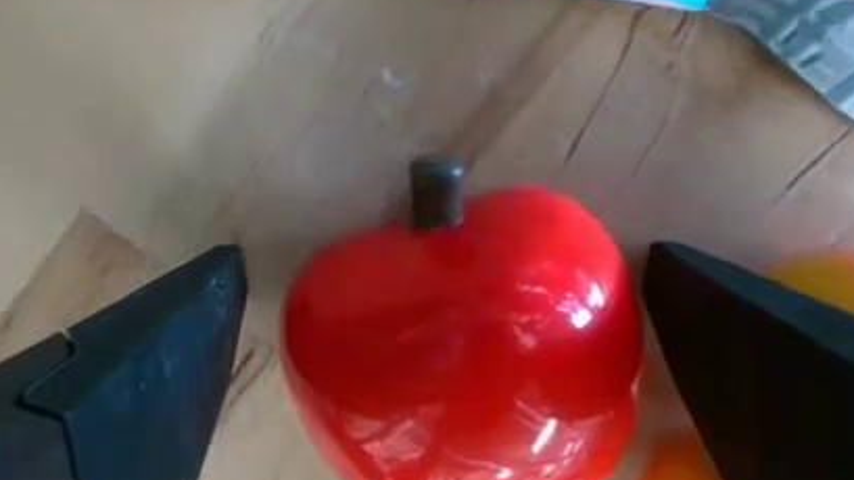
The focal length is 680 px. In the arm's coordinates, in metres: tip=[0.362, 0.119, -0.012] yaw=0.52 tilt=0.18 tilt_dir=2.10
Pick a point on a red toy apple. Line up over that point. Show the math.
Red toy apple: pixel (464, 324)
Going straight down, the gripper lands at: (458, 267)
Gap right in the picture ≈ -0.002 m
Gap up in the picture ≈ 0.002 m
Picture right, in the arm's axes = (cos(yaw), sin(yaw)) = (cos(0.52), sin(0.52)) = (0.868, 0.497)
Picture up, in the arm's axes = (-sin(yaw), cos(yaw)) = (-0.497, 0.868)
Move = gap right * picture right + gap up * picture up = -0.002 * (0.868, 0.497) + 0.002 * (-0.497, 0.868) = (-0.003, 0.001) m
Target = tip + move = (0.362, 0.119) + (-0.003, 0.001) = (0.359, 0.120) m
Length of the move = sqrt((-0.003)^2 + 0.001^2) = 0.003 m
Already lined up (within 0.02 m)? 0.003 < 0.02, so yes
